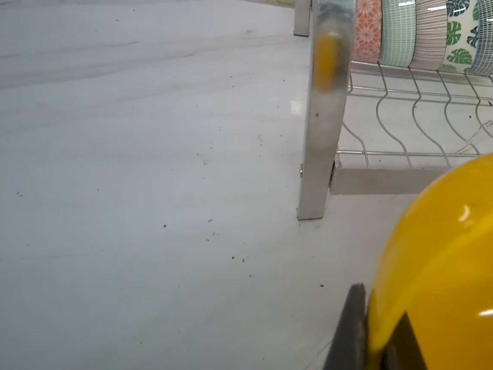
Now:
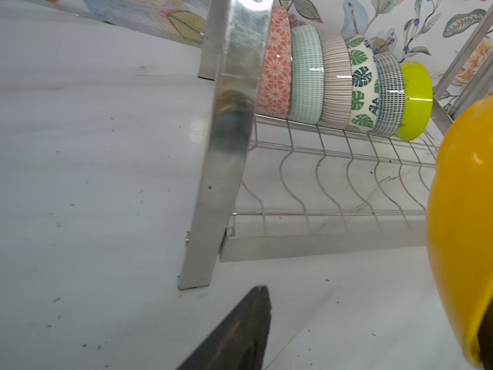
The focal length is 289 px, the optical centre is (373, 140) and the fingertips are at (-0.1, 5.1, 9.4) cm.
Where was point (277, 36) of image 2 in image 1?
out of view
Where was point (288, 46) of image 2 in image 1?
out of view
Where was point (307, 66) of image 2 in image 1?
[397, 1]
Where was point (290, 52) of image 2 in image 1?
out of view
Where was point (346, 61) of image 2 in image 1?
out of view
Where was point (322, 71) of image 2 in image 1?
[413, 5]
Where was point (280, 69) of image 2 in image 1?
[370, 5]
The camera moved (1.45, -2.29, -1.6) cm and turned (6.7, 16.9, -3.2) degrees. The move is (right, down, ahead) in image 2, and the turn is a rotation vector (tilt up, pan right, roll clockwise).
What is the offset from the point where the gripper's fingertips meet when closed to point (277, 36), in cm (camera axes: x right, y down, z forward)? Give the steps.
In image 1: out of view, so can't triangulate
Depth by eye: about 28.2 cm
Right of the camera: about -9.4 cm
Down from the camera: about -9.5 cm
Offset = (right, down, depth) - fingertips = (-9.4, -9.5, 28.2) - (-0.1, 5.1, 9.4) = (-9.3, -14.6, 18.8) cm
Between the fingers? no
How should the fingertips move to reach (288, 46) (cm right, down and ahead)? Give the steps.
In image 1: out of view, so can't triangulate
Depth by eye: about 28.3 cm
Right of the camera: about -8.3 cm
Down from the camera: about -8.6 cm
Offset = (right, down, depth) - fingertips = (-8.3, -8.6, 28.3) - (-0.1, 5.1, 9.4) = (-8.2, -13.7, 18.9) cm
Between the fingers? no
